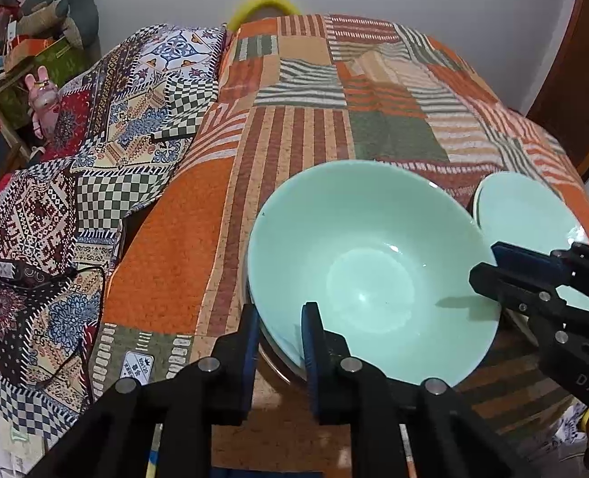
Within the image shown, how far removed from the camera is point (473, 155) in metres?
0.266

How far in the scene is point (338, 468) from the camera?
12.1cm

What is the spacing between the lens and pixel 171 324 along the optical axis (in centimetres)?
17.9

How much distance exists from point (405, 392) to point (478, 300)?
10.7 centimetres

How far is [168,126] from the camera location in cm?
40.3

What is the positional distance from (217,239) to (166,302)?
6.6 cm

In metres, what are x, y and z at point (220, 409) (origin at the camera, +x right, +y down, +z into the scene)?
(-0.020, 0.047, 0.064)

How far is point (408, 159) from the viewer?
266 millimetres

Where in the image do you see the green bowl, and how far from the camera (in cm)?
[373, 266], 18.0 cm

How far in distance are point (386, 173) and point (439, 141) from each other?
17.6 cm

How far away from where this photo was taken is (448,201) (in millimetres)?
165

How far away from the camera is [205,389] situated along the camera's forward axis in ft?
0.217

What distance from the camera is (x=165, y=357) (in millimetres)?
163

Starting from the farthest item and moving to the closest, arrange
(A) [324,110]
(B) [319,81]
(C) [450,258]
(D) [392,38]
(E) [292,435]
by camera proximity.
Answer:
(D) [392,38] → (B) [319,81] → (A) [324,110] → (C) [450,258] → (E) [292,435]

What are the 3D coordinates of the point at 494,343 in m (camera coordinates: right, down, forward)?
(0.146, 0.075, 0.152)

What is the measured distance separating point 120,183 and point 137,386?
41.0cm

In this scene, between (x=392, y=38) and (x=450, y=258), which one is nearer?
(x=450, y=258)

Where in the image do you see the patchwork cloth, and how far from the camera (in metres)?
(305,99), 0.338 metres

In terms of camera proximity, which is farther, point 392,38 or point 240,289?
point 392,38
